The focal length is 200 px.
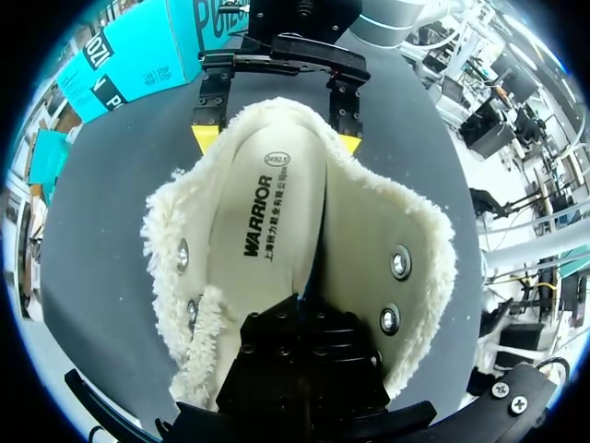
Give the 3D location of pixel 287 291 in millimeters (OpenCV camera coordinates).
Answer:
(-7, 35, 102)

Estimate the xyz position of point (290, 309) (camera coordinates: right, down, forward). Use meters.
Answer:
(-0.005, 0.040, 0.088)

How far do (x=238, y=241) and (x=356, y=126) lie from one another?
0.115 meters

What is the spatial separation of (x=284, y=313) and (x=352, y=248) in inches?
1.74

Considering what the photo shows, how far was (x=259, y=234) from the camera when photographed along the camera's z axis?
3.87 inches

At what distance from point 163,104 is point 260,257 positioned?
0.240 metres

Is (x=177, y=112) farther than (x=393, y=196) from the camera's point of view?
Yes

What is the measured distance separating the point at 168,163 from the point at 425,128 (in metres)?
0.299

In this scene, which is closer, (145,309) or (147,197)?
(145,309)

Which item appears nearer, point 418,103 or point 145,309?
point 145,309

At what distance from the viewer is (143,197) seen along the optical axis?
0.436ft

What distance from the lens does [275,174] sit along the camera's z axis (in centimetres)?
10.0

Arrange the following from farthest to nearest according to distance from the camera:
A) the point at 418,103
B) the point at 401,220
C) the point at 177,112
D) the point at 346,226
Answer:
the point at 418,103, the point at 177,112, the point at 346,226, the point at 401,220

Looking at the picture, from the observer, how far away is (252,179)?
9.9 centimetres

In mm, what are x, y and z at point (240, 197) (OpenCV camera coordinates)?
(-31, -15, 97)

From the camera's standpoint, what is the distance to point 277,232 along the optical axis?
100 millimetres

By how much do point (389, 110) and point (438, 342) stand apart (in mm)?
262

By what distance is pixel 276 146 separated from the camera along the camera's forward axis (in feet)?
0.332

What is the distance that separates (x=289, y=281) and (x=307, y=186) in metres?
0.051

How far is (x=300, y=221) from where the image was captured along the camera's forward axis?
10.1 centimetres

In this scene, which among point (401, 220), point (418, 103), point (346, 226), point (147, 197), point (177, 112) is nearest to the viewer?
point (401, 220)

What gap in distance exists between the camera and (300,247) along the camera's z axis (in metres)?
0.101

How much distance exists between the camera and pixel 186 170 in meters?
0.143
